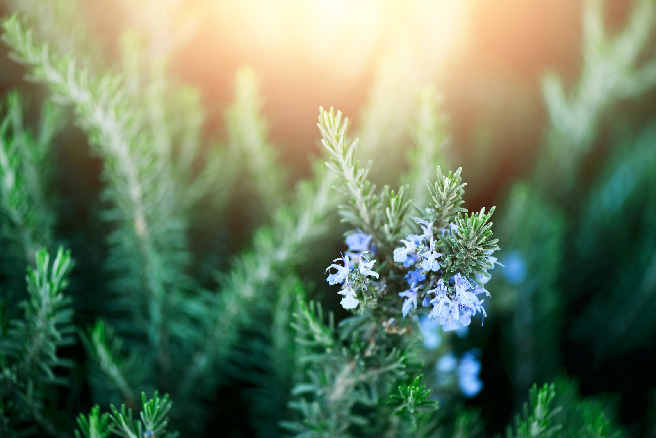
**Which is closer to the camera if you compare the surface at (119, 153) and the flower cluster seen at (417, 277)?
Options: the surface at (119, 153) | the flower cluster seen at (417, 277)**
the flower cluster seen at (417, 277)

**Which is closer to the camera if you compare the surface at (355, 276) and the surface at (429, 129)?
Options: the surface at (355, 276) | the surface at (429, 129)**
the surface at (355, 276)

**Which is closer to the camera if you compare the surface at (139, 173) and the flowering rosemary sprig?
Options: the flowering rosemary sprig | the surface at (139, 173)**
the flowering rosemary sprig

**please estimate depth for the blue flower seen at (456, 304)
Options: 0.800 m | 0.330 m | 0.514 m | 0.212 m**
0.212 m

